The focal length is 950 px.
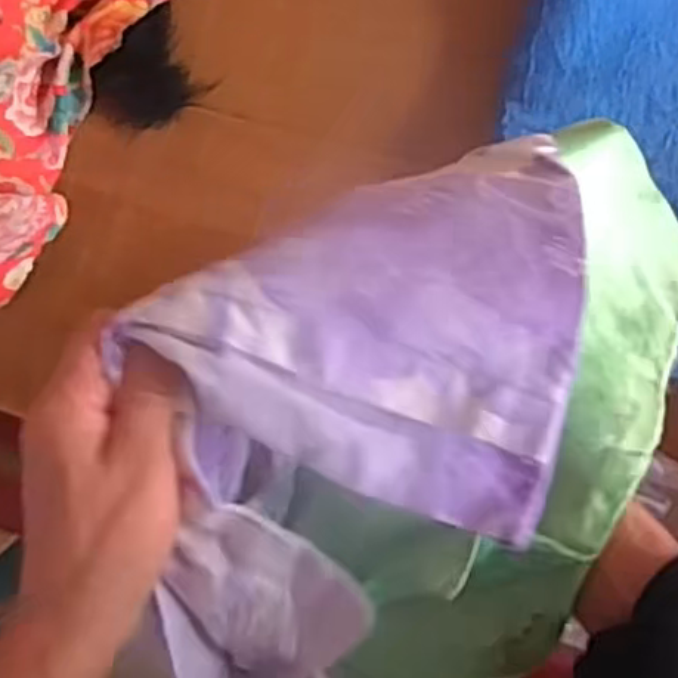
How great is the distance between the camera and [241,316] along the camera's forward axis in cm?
36.9

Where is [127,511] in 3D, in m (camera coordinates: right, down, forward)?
(-0.077, 0.062, 0.363)

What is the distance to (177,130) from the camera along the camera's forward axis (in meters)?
0.905

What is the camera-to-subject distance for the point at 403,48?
35.05 inches

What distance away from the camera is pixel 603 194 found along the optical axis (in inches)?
20.46

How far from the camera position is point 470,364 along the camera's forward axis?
14.77 inches

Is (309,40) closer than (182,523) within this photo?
No

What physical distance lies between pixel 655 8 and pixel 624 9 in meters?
0.028

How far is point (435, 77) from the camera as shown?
90.2 cm

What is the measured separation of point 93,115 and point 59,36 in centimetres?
8.1

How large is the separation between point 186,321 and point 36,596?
4.35 inches

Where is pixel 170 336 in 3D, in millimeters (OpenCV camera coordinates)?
(-63, -2, 364)

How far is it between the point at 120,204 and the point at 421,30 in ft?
1.104

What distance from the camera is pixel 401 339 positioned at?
0.376m

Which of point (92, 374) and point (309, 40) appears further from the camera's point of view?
point (309, 40)

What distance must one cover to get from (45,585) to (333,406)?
0.121m

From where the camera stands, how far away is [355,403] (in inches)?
14.67

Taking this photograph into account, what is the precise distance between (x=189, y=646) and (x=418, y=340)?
0.152 meters

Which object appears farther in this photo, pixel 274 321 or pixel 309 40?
pixel 309 40

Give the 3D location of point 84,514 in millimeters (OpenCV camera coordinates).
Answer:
(-91, 62, 359)

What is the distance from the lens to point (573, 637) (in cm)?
42.4
